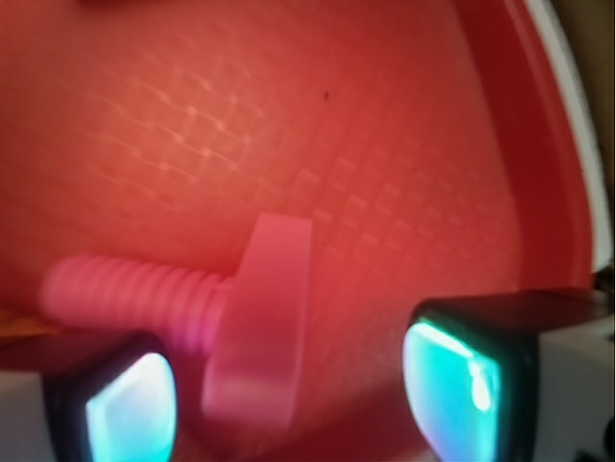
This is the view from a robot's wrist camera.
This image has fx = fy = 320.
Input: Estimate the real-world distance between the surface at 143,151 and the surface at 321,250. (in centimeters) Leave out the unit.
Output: 6.1
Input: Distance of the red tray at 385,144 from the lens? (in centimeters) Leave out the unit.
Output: 10.3
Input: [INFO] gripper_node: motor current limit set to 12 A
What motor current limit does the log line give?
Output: 12 A
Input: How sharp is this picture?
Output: It is fairly soft, with much of the scene out of focus.
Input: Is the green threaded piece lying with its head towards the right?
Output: The threaded piece is pink, not green, though its head is on the right.
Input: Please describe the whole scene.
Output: A pink plastic bolt with a ridged shaft and a thick head lies on a red surface with a raised, light-edged rim. The surface has a faint woven-looking pattern. Two gripper fingertips with glowing blue-green faces reach in from the bottom corners.
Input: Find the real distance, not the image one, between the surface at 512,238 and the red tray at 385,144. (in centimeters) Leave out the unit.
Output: 5.2
